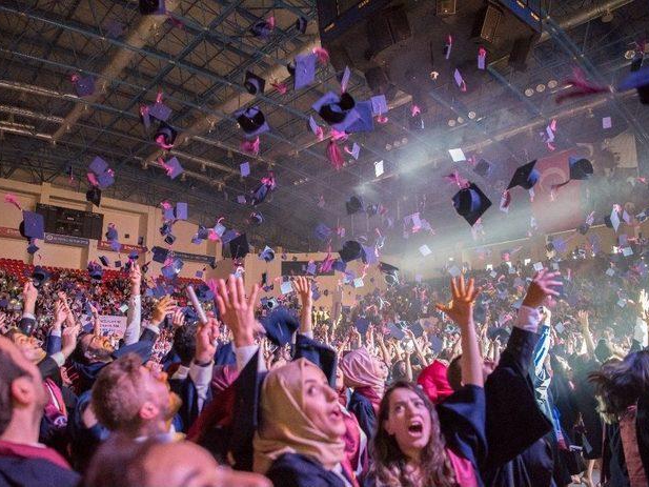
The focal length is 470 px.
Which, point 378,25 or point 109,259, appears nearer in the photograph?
point 378,25

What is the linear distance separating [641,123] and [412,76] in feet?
40.5

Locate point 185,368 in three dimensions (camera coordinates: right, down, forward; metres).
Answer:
(-0.71, 0.64, 2.43)

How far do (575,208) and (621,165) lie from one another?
1.83 meters

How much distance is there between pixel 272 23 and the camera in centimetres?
1040

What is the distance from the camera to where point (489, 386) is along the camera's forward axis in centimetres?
180

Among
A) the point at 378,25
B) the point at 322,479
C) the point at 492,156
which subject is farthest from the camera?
the point at 492,156

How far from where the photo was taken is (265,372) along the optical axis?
1579 millimetres

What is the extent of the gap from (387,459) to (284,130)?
15.7m

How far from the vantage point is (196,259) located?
22.8 m

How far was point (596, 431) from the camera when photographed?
410 cm

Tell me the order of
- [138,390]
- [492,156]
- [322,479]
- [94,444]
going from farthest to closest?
[492,156], [94,444], [138,390], [322,479]

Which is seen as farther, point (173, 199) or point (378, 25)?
point (173, 199)

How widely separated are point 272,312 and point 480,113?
12.9 m

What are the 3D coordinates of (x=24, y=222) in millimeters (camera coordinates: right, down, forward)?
(-3656, -257, 5773)

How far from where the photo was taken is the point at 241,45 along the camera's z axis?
446 inches

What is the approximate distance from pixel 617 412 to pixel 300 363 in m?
1.84

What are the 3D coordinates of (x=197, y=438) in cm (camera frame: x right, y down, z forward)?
(-40, 61, 150)

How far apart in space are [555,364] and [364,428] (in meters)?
2.47

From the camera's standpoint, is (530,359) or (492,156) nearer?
(530,359)

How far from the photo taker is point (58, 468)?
1.19m

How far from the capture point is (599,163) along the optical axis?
564 inches

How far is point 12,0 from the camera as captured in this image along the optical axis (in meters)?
10.0
